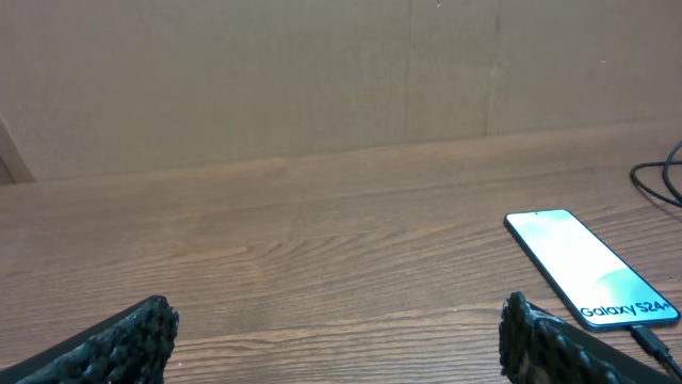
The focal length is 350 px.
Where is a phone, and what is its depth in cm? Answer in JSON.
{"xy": [612, 300], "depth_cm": 28.7}
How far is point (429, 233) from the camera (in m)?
0.398
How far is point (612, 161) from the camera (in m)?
0.512
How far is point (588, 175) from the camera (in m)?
0.483
